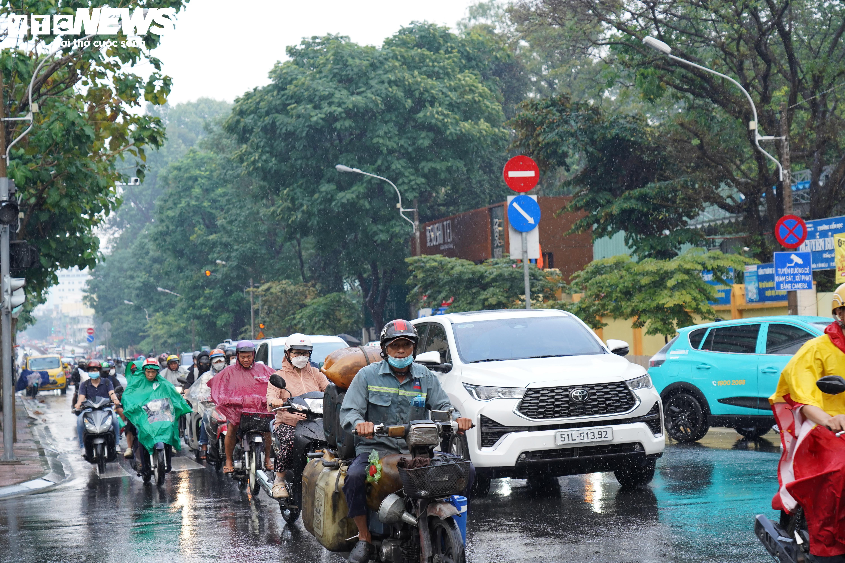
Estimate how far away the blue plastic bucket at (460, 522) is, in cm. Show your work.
Edges: (457, 495), (464, 544)
Real size ≈ 28.0 cm
Size in pixels = √((464 − 457)² + (544 − 495)²) = 49 px
Focal length ≈ 1050 px
Distance from the camera = focal length × real size / size in pixels = 1050 × 28.0 / 49 = 600.0 cm
